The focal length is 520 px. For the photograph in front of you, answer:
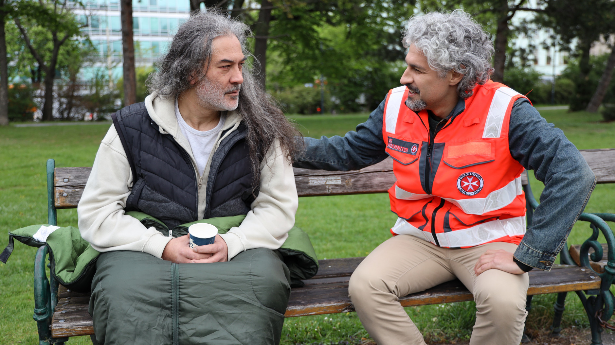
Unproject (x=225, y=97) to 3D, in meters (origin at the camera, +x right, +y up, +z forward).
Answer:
(-0.40, 0.37, 2.54)

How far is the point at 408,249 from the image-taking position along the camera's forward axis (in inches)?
103

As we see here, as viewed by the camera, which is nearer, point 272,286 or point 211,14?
point 272,286

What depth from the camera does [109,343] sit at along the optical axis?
1926 millimetres

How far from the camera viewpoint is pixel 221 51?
8.22ft

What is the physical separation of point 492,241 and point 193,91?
64.4 inches

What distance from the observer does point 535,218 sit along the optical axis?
231 centimetres

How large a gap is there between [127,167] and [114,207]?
0.64 feet

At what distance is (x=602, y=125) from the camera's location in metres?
15.4

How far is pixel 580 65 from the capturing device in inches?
1039

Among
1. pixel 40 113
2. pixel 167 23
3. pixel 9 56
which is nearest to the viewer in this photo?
pixel 40 113

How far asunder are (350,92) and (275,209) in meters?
29.6

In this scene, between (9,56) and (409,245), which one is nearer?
(409,245)

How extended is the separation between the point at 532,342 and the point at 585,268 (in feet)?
1.97

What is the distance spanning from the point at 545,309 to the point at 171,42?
2.75m

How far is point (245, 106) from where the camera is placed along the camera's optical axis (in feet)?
8.74

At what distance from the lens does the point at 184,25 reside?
8.30ft

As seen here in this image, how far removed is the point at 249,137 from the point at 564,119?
62.1ft

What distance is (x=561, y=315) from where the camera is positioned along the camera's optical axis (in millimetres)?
3171

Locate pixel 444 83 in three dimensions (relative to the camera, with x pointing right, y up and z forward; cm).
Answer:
(65, 42, 250)

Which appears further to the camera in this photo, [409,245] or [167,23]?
[167,23]

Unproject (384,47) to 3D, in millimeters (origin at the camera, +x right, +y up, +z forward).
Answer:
(2848, 4643, 19421)

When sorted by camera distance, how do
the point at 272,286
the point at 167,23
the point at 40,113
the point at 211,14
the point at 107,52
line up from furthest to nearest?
the point at 167,23 > the point at 107,52 > the point at 40,113 > the point at 211,14 > the point at 272,286
